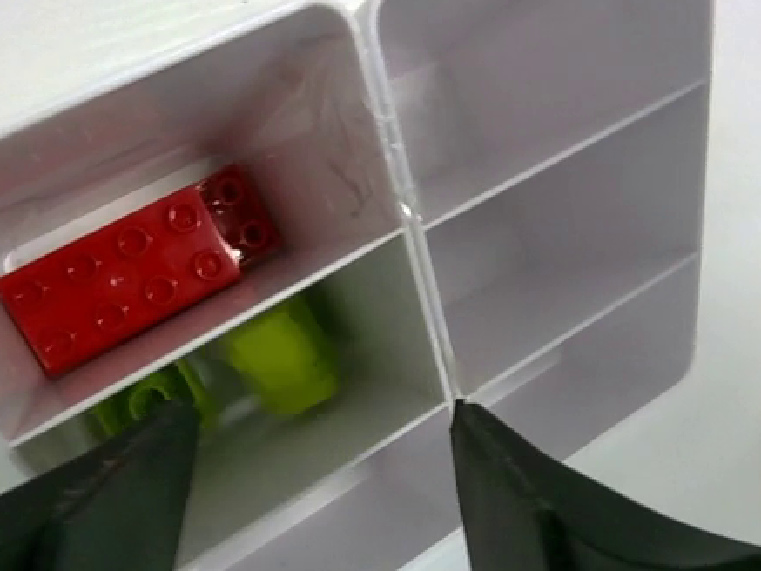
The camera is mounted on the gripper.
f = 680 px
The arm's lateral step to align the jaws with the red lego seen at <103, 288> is 0.065 metres left.
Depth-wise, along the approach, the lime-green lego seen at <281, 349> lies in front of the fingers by 0.060 metres.
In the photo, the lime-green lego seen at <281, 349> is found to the left of the gripper.
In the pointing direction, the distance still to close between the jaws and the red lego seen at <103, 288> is 0.057 metres.
